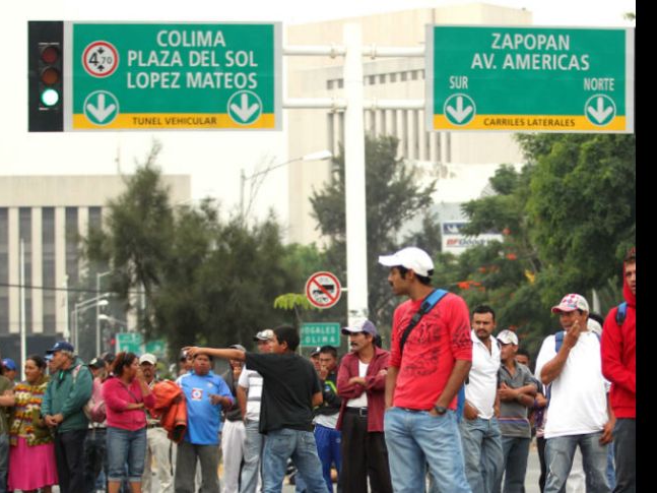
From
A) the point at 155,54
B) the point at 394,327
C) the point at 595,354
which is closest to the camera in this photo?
the point at 394,327

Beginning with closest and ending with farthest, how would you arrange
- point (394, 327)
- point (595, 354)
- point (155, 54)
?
point (394, 327)
point (595, 354)
point (155, 54)

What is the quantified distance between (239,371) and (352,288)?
680 centimetres

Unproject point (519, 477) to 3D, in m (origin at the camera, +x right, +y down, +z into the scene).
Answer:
(1.57, 1.90, 12.98)

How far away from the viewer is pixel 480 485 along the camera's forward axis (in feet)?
38.8

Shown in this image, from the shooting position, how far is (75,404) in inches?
596

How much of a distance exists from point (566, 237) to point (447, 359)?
34.2 m

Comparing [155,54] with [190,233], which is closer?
[155,54]

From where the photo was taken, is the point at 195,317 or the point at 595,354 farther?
the point at 195,317

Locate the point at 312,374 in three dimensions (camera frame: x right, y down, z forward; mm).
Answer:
(-136, 1072, 13187)

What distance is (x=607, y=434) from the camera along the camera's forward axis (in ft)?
37.3

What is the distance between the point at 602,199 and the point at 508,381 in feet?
92.3

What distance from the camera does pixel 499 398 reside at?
12926 millimetres

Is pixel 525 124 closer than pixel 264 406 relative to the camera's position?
No

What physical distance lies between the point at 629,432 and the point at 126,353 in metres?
7.32

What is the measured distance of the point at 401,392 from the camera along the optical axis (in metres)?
9.20

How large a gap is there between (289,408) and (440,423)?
408 cm

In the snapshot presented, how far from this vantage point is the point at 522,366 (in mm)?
13601

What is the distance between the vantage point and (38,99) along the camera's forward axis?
18.5 meters

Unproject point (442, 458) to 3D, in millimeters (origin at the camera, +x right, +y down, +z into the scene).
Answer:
(654, 1220, 9056)

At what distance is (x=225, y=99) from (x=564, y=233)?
24.4 m

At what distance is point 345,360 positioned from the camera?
43.9 ft

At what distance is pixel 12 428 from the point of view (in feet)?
50.9
